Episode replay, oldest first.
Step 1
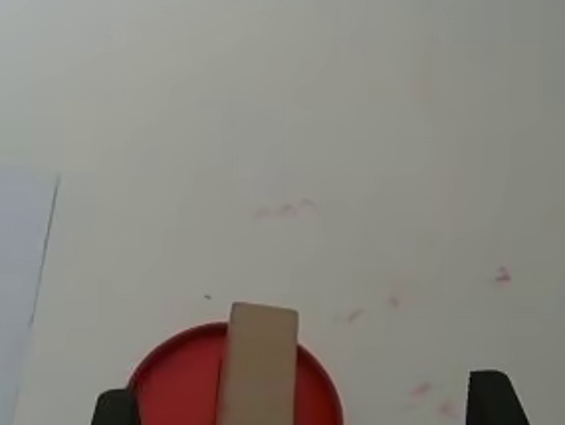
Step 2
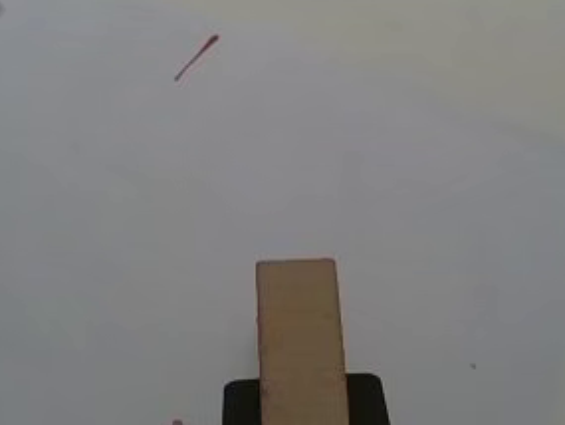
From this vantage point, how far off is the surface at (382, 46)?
~9.7 inches
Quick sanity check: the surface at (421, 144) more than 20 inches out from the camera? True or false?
false
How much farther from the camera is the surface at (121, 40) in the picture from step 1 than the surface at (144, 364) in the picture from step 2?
5.7 inches
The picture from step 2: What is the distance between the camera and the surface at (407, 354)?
~7.9 inches
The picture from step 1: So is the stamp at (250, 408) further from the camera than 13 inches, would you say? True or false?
false
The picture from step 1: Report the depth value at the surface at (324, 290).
~10.7 inches
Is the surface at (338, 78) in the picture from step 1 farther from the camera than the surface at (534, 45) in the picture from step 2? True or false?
true
